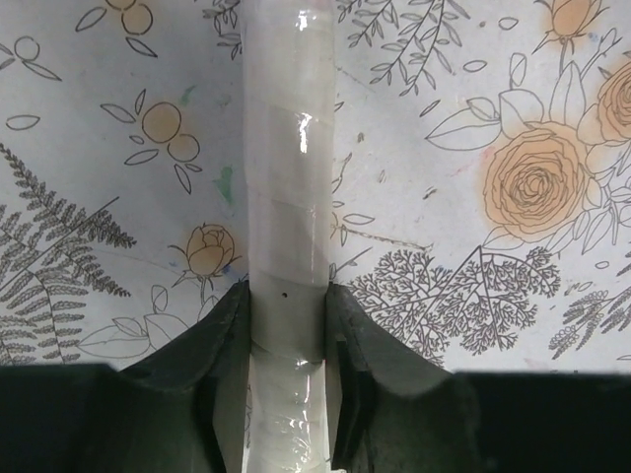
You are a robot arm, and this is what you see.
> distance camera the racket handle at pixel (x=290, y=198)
123 millimeters
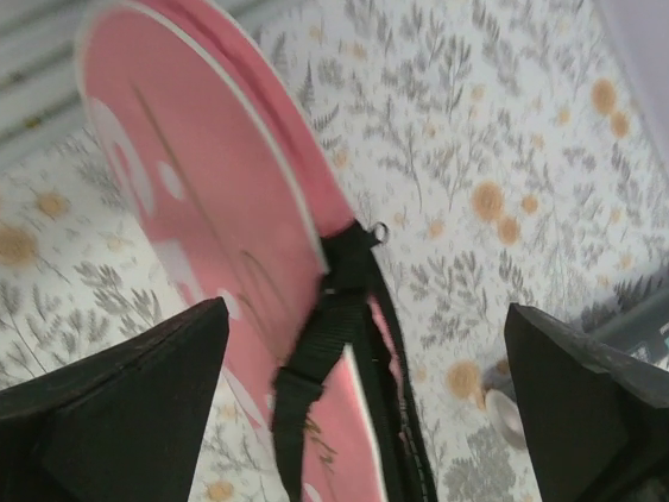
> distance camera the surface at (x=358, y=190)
459 millimeters
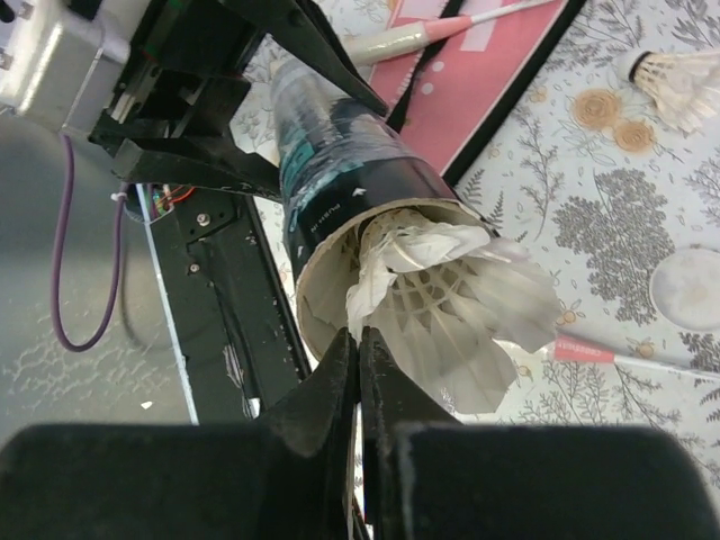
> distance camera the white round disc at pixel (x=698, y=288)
371 millimeters
